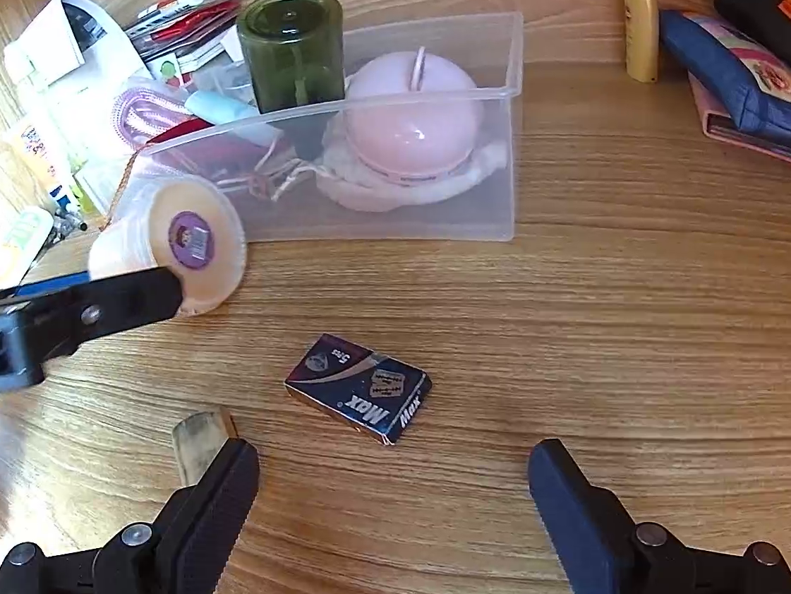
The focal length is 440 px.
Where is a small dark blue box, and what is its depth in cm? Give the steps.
Position in the image: (360, 389)
Opposite edges: (339, 420), (375, 351)
Size in pixels = sqrt((375 - 339)^2 + (420 - 351)^2) = 78 px
Physical size: about 2.8 cm
Depth = focal length * physical size / size in pixels = 440 * 2.8 / 78 = 15.8 cm
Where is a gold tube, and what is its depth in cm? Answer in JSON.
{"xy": [642, 25], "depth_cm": 23.4}
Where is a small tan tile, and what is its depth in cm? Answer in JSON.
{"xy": [197, 438], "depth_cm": 14.4}
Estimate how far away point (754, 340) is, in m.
0.125
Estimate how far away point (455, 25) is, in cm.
23.3
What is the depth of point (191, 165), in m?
0.192
